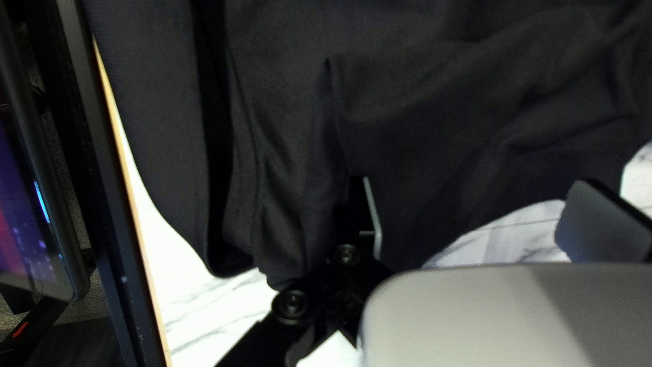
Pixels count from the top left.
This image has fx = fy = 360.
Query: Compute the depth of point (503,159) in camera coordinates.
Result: 0.188 meters
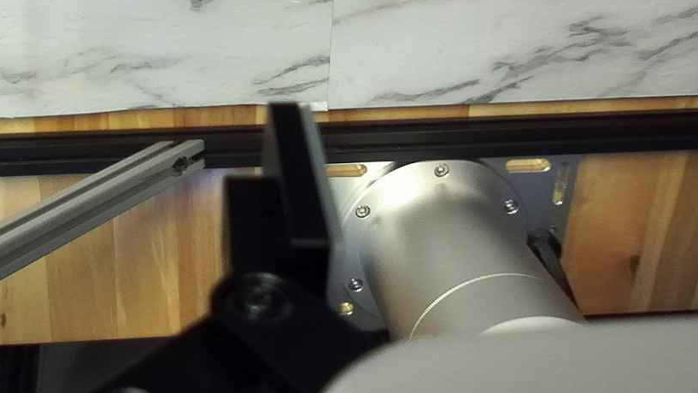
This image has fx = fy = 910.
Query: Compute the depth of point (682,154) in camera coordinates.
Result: 0.630 meters
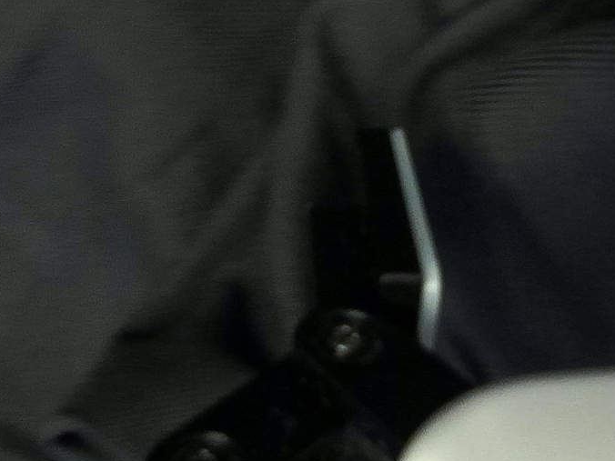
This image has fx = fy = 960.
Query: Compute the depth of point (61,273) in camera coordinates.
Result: 0.181 meters
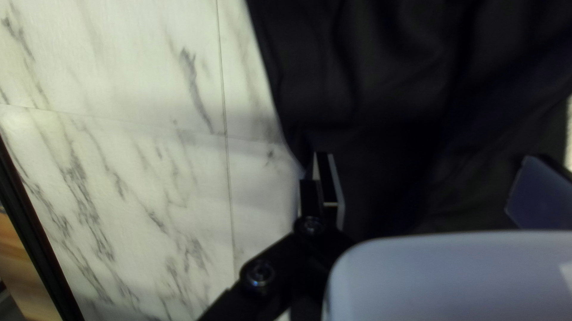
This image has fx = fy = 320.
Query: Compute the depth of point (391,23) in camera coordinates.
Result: 0.188 meters
